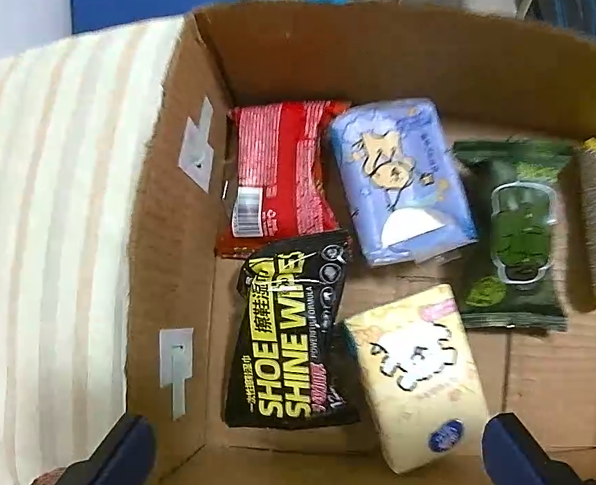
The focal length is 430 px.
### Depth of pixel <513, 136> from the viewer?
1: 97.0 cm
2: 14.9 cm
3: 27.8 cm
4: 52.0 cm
3

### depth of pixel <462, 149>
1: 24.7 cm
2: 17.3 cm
1

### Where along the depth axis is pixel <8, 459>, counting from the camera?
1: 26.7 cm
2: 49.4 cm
1

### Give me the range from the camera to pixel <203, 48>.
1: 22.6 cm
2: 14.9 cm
1

